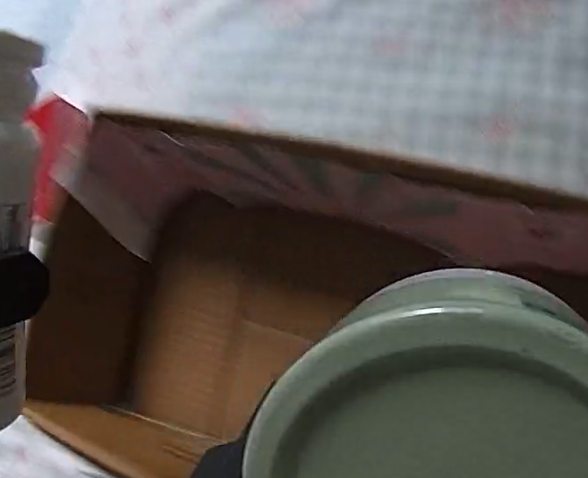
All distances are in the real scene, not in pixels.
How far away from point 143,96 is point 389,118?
0.20m

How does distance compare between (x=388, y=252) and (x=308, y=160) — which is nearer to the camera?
(x=308, y=160)

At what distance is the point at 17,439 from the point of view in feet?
1.27

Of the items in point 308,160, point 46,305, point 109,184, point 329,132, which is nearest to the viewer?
point 308,160

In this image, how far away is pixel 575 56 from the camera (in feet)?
1.01

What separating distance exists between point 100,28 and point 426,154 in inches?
12.96

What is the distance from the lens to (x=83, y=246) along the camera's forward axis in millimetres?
313

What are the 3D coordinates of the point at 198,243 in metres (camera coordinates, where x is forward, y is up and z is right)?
(0.359, -0.003, -0.064)

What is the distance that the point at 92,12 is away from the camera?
0.47 meters

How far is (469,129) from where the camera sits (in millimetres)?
320

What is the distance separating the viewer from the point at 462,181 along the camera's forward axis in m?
0.22

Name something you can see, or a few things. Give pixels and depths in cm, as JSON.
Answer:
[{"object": "pale green round jar", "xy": [462, 475], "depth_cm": 8.3}, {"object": "box", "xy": [242, 323], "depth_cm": 33.5}]

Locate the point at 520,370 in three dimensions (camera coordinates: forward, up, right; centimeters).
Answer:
(7.9, -2.1, 3.5)

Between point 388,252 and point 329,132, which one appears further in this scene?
point 329,132

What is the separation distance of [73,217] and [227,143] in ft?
0.36

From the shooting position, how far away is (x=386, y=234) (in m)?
0.32

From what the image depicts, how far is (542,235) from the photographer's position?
236 mm

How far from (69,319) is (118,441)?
0.08 m
